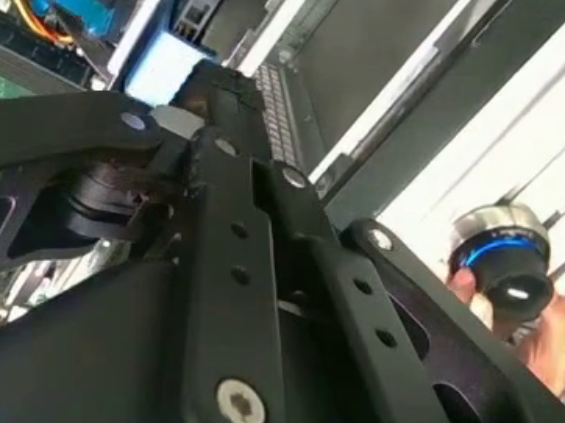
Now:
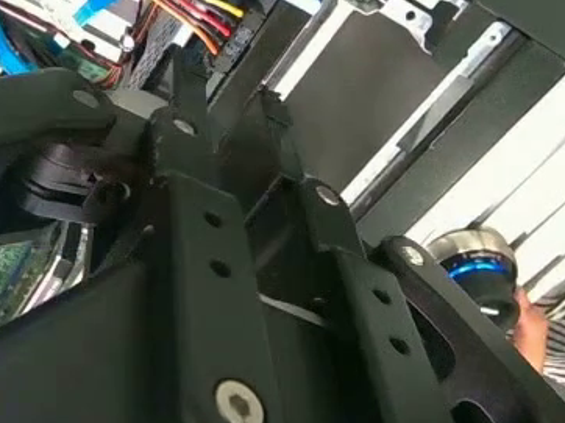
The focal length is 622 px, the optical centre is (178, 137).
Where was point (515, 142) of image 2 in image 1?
[553, 107]
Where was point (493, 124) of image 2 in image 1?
[545, 16]
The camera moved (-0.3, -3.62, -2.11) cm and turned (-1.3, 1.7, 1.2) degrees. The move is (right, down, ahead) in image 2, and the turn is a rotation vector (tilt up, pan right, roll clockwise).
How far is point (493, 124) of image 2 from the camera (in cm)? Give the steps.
Same point in image 1: (545, 16)
Lens distortion: small
With the camera's turn undone = (545, 16) rotated by (1.3, -1.7, -1.2) degrees = (520, -4)
Shift in y = -4 - 124 = -128 px
Pixels from centre = -4 - 137 = -141 px
Depth = (focal length * move down - pixels from centre * move ahead) / shift = (622 * (-3.62) - (-141) * (-2.11)) / (-128) = (-2251.64 - 297.51) / (-128) = -2549.15 / (-128) = 19.9 cm
